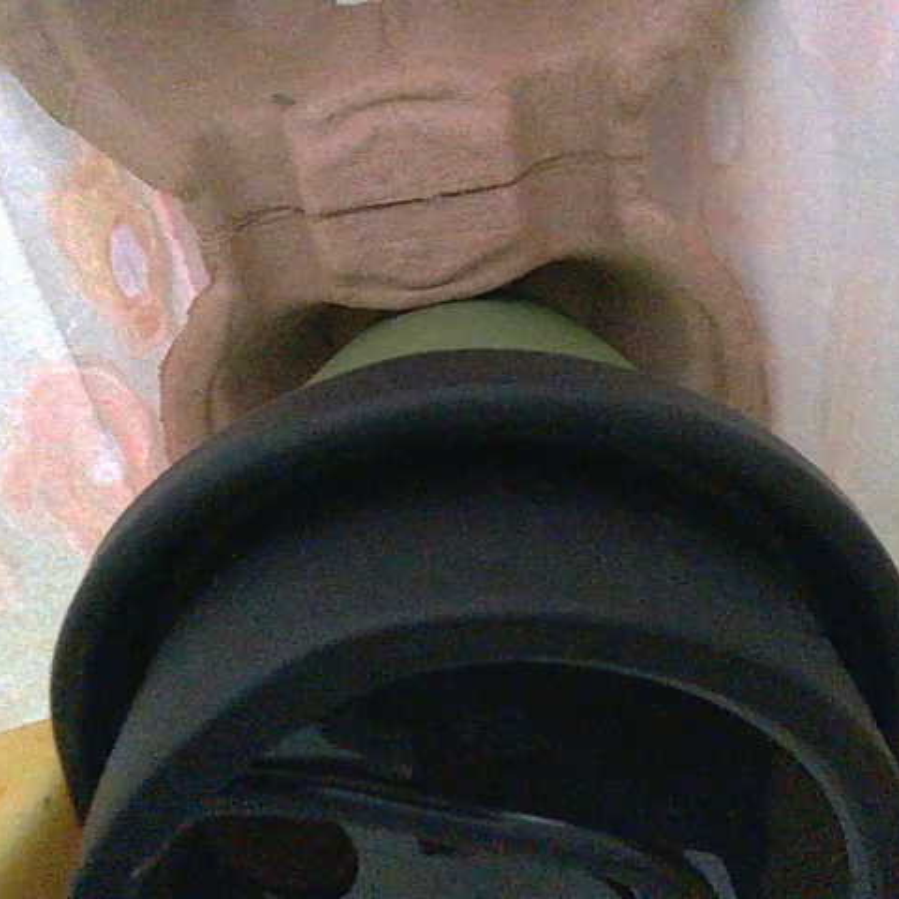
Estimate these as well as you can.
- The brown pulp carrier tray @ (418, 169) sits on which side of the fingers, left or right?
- left
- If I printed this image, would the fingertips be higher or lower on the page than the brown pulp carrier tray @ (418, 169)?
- lower
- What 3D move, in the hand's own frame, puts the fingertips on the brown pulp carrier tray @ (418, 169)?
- left by 1.1 centimeters / up by 6.2 centimeters / forward by 6.5 centimeters
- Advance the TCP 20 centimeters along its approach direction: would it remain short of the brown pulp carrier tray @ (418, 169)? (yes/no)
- no
